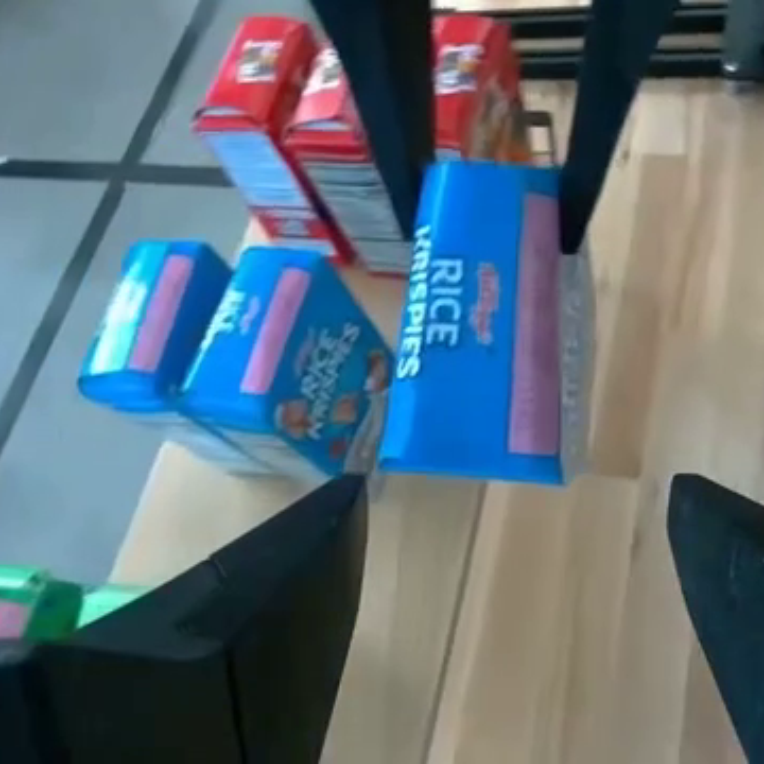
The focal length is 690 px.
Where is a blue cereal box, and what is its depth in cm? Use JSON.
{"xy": [487, 421], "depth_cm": 14.3}
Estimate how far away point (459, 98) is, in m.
0.297
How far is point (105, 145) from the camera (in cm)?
214.1
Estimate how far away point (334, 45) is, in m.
0.141
